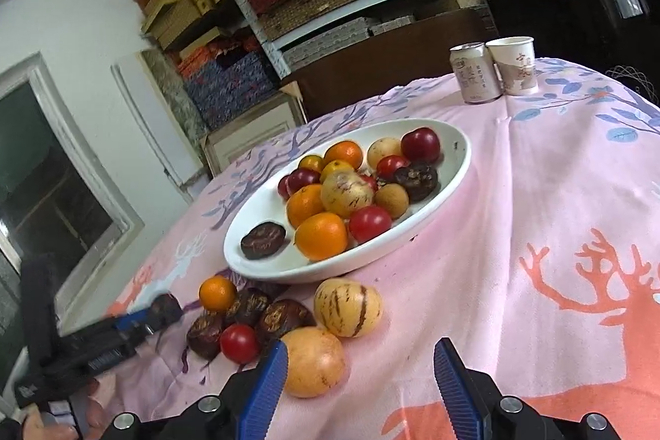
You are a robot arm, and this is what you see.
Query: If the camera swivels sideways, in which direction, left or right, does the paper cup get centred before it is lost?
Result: right
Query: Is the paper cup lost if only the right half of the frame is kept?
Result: no
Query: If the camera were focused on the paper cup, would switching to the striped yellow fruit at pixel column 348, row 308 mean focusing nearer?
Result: yes
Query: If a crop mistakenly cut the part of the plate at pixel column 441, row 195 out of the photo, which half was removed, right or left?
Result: right
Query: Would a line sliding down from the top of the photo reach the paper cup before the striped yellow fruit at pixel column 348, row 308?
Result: yes
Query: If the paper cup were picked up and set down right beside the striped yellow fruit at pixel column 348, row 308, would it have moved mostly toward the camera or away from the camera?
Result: toward the camera
